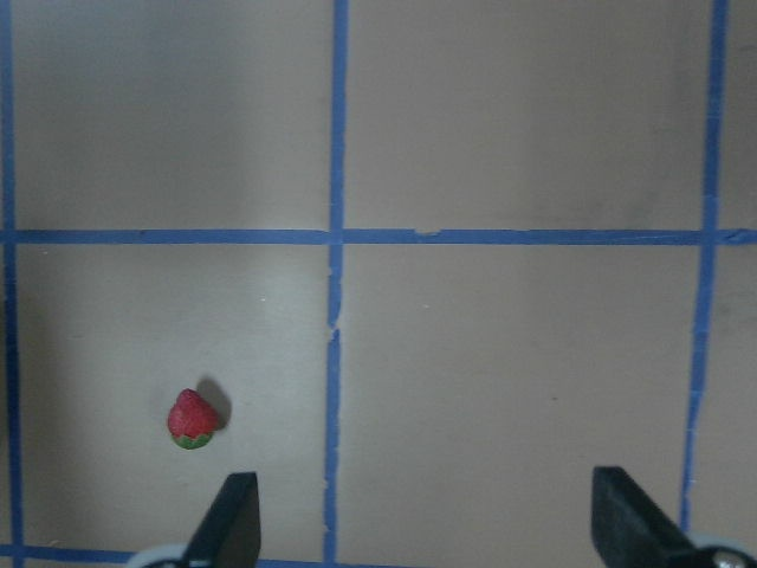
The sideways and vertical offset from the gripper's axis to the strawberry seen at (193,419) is 14cm to the left and 6cm down.
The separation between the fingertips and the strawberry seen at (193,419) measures 26cm.
